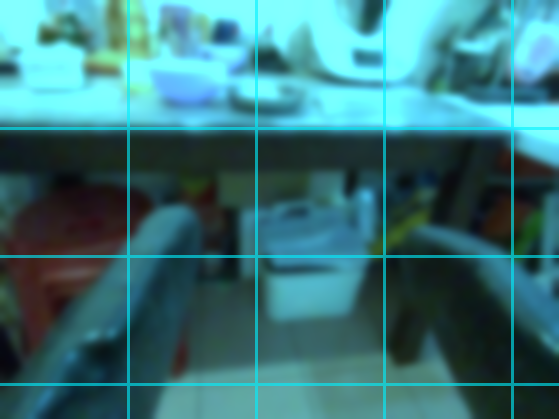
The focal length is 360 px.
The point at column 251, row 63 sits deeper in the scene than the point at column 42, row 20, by 25 cm.
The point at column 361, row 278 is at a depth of 111 cm.
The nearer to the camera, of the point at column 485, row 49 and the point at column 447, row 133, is the point at column 447, row 133.
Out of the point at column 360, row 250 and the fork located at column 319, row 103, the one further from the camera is the point at column 360, row 250.
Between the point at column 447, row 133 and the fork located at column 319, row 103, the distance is 24 cm.
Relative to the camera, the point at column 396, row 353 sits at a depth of 102 cm.
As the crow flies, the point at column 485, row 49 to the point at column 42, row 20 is 119 cm.
